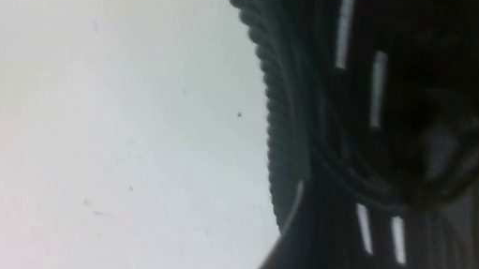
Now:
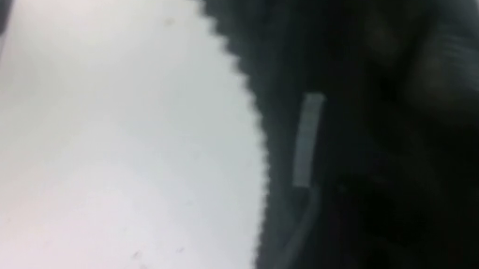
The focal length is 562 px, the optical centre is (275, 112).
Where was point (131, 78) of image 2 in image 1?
[45, 22]
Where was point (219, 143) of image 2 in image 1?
[153, 77]
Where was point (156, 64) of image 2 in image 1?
[68, 3]
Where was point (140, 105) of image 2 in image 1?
[60, 51]
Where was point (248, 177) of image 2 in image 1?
[190, 107]
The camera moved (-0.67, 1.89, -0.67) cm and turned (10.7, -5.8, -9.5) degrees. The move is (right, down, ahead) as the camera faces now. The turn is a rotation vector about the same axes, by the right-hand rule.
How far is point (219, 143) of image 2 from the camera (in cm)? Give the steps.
Same point in image 1: (153, 77)
Lens distortion: small
With the camera's turn undone = (153, 77) rotated by (-10.7, 5.8, 9.5) degrees = (210, 167)
Disparity in y = 167 - 143 = 24 px
Pixels from centre = 167 - 112 = 55 px
Depth = (focal length · move down - pixels from centre · move ahead) / disparity = (562 · 1.89 - 55 · (-0.67)) / 24 = (1062.18 - (-36.85)) / 24 = 1099.03 / 24 = 45.8 cm
